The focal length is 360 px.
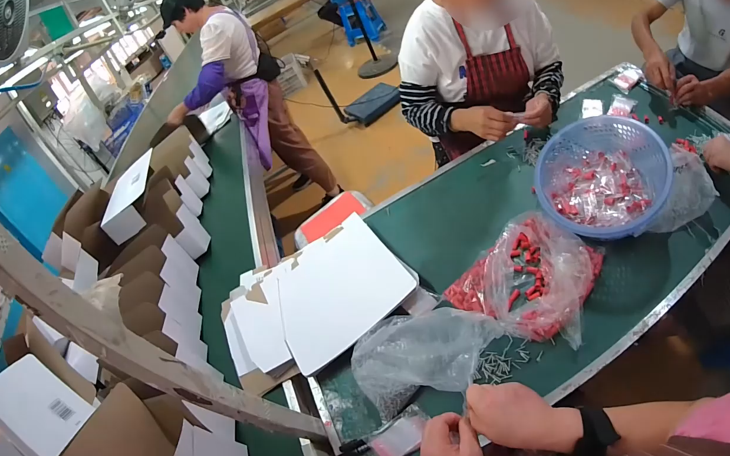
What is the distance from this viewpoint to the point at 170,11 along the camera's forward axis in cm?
126.4

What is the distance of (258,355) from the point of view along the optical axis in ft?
2.347

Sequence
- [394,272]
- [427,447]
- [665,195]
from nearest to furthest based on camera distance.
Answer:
[427,447]
[665,195]
[394,272]

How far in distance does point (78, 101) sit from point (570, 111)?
8.736ft

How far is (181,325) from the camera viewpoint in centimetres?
77.5

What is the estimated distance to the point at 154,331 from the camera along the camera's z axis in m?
0.684

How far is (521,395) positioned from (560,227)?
34.6 cm

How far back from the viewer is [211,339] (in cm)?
84.7

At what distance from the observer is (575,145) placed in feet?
2.208

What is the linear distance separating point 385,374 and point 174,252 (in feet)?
2.332

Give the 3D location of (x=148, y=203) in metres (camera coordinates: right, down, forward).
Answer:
(-0.731, -0.061, 1.060)

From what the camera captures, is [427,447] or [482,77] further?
[482,77]

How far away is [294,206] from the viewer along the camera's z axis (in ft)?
7.727

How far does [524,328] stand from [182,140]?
4.442ft

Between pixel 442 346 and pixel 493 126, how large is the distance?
486 mm

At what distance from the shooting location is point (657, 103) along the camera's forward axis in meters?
0.708

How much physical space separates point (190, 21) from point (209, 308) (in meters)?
1.263

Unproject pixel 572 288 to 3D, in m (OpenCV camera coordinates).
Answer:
(0.342, 0.109, 0.529)

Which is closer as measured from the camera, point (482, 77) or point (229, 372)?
point (229, 372)

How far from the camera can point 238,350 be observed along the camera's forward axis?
770mm

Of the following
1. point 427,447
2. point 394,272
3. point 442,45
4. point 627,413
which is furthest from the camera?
point 442,45

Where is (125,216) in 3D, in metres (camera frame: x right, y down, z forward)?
(-0.736, -0.014, 0.936)
